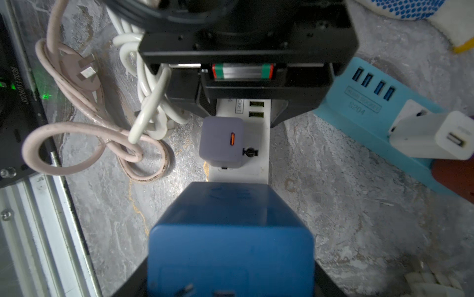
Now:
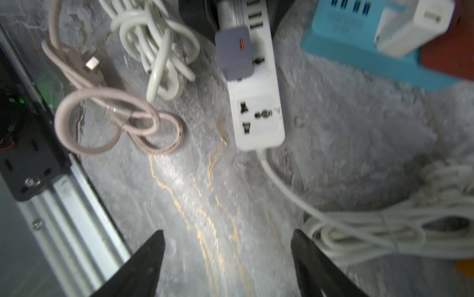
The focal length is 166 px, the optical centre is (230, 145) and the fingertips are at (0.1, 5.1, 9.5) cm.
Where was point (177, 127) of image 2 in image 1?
[163, 158]
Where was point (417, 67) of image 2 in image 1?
[427, 172]
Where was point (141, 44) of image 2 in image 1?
[138, 73]
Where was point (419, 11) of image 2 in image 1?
[443, 130]
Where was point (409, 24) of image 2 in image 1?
[428, 138]
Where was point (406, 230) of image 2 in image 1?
out of view
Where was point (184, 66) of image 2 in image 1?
[175, 114]
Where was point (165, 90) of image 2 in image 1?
[152, 130]
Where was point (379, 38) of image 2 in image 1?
[394, 131]
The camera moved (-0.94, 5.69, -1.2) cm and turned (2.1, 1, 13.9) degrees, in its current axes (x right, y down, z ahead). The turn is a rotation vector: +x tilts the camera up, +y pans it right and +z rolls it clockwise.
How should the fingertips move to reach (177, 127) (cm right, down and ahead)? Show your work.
In image 1: (163, 158)
Lens distortion: small
Corrected for the turn = (163, 158) rotated by (-2.1, -1, -13.9) degrees = (165, 180)
Disparity in y = 180 - 127 = 53 px
Pixels from centre = 180 - 145 = 35 px
Depth = (focal length * move down - pixels from centre * move ahead) / disparity = (166 * 5.69 - 35 * (-1.2)) / 53 = (944.54 - (-42)) / 53 = 986.54 / 53 = 18.6 cm
Right of the camera = (x - centre x) * depth / focal length = (177 - 230) * 18.6 / 166 = -5.9 cm
Down from the camera = (y - centre y) * depth / focal length = (127 - 145) * 18.6 / 166 = -2.0 cm
From the fingertips = (right, down, depth) - fingertips = (-5.9, -2.0, 18.6) - (0.1, 5.1, 9.5) = (-6.0, -7.1, 9.1) cm
Between the fingers? no
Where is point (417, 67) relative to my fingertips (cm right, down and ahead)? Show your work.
In image 1: (427, 172)
Lens distortion: small, but non-square pixels can throw off triangulation
Depth ~ 16.2 cm
Right of the camera ~ 18.3 cm
Down from the camera ~ -7.1 cm
From the fingertips = (right, down, depth) - fingertips = (18.3, -7.1, 16.2) - (0.1, 5.1, 9.5) = (18.2, -12.2, 6.7) cm
Between the fingers? no
